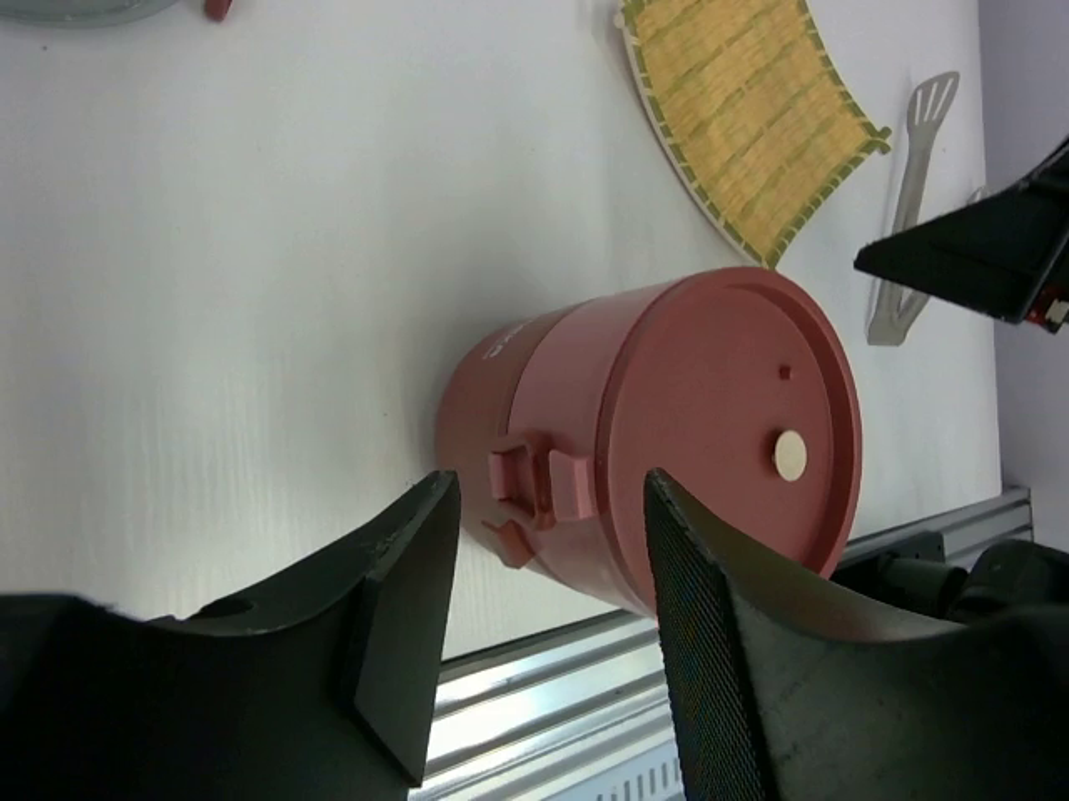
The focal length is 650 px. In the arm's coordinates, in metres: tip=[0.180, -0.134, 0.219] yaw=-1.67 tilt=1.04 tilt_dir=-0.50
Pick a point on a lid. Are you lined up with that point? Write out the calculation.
Lid: pixel (732, 396)
Spot straight below the gripper: (322, 459)
Error right in the picture ~ 0.120 m
Error up in the picture ~ 0.026 m
Picture right, in the arm's axes = (cos(yaw), sin(yaw)) = (cos(-1.67), sin(-1.67)) = (-0.099, -0.995)
Picture up, in the arm's axes = (-sin(yaw), cos(yaw)) = (0.995, -0.099)
Move = error right * picture right + error up * picture up = 0.120 * (-0.099, -0.995) + 0.026 * (0.995, -0.099) = (0.014, -0.122) m
New position = tip + move = (0.180, -0.134) + (0.014, -0.122) = (0.194, -0.256) m
Length of the move = sqrt(0.014**2 + (-0.122)**2) = 0.123 m
Lined up (within 0.02 m)? 0.123 >= 0.02, so no
